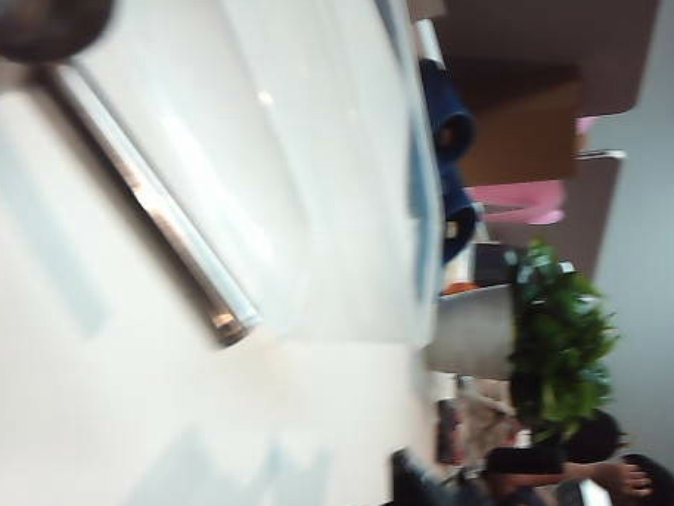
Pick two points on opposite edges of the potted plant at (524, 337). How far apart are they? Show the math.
Physical span ≈ 25.0 cm
Endpoints: (474, 291), (599, 405)
Span in the image = sqrt((599 - 474)^2 + (405 - 291)^2) = 169 px
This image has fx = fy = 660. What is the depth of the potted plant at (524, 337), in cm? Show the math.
Depth = focal length * physical span / span in the image = 660 * 25.0 / 169 = 97.6 cm
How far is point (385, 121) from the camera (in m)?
0.48
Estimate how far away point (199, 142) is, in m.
0.38
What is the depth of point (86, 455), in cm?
28.1
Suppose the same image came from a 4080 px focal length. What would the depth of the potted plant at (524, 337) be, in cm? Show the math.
Depth = focal length * physical span / span in the image = 4080 * 25.0 / 169 = 603.6 cm
